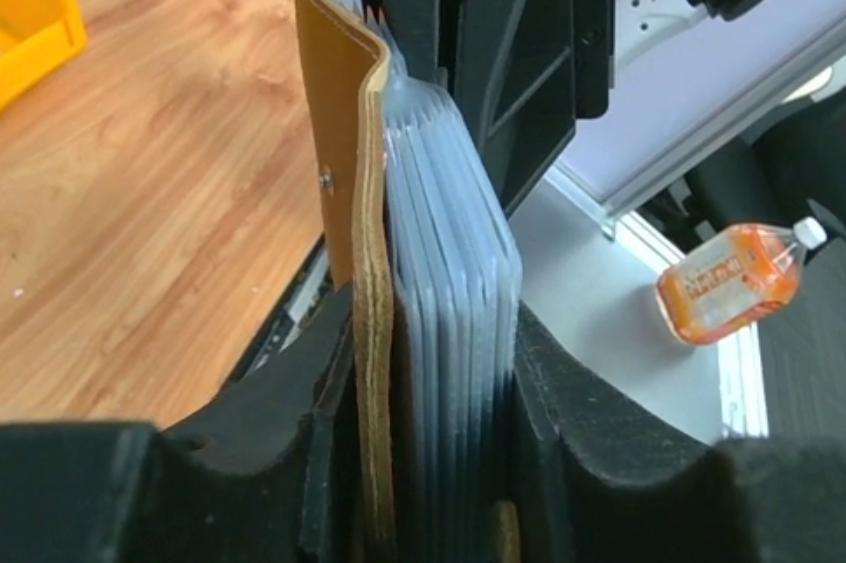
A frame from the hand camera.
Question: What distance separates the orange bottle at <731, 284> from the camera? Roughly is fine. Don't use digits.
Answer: eight hundred fifty millimetres

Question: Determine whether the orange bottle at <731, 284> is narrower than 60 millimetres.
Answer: no

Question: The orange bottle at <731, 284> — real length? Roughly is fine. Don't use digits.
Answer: two hundred one millimetres

